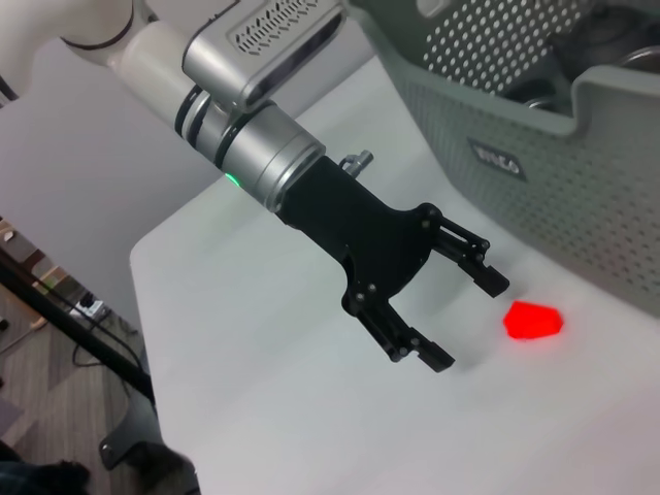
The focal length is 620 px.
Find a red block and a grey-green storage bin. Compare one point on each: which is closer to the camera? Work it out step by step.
Red block: at (532, 321), depth ~ 41.1 cm
Grey-green storage bin: at (578, 155), depth ~ 31.3 cm
Compare the depths: 31.3 < 41.1
Closer to the camera: grey-green storage bin
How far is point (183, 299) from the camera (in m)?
0.69
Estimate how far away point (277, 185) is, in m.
0.39
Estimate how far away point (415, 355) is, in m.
0.46
